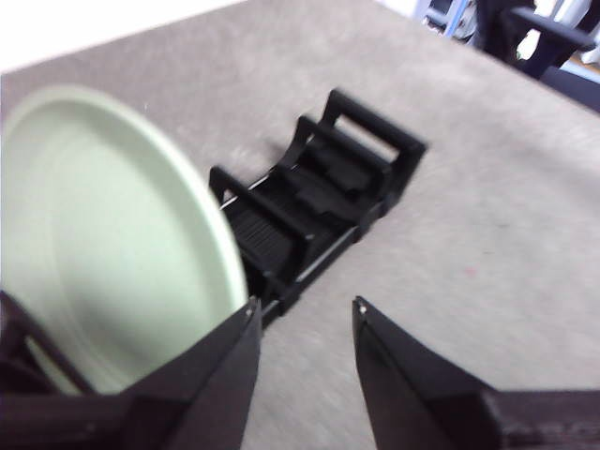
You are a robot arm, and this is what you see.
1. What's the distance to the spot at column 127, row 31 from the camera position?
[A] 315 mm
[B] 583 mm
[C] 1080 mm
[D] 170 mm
[B]
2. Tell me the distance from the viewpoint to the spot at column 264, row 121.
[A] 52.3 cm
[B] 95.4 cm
[A]
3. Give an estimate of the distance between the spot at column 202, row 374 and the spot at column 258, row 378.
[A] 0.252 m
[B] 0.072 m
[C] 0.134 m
[A]
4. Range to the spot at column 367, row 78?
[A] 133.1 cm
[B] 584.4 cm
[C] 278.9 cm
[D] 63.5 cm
[D]
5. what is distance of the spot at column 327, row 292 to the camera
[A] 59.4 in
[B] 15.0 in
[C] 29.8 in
[B]
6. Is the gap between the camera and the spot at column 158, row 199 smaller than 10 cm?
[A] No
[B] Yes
[A]
